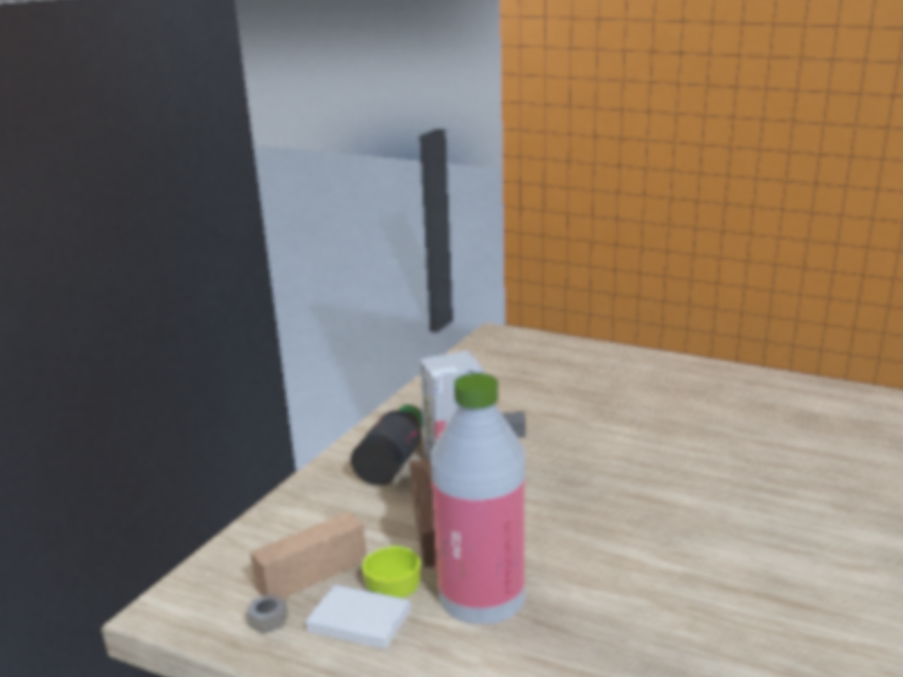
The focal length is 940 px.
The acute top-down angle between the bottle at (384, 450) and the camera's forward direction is 20 deg.
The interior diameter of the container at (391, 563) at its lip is 4.0 centimetres.
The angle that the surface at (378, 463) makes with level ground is 90 deg.
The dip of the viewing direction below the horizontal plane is 23 deg.
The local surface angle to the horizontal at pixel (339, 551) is 90 deg.
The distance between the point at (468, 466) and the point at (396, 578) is 12.8 centimetres.
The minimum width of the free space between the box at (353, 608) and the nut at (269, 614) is 1.9 centimetres.
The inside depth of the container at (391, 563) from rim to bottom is 1.8 centimetres.
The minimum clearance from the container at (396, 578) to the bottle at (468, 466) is 1.7 centimetres.
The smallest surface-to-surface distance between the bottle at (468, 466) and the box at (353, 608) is 2.3 centimetres.
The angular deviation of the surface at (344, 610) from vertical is 90 deg.
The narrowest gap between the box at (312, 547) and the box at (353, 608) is 2.2 centimetres.
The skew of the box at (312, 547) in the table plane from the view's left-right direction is 36 deg.
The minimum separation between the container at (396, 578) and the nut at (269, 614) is 6.0 centimetres.
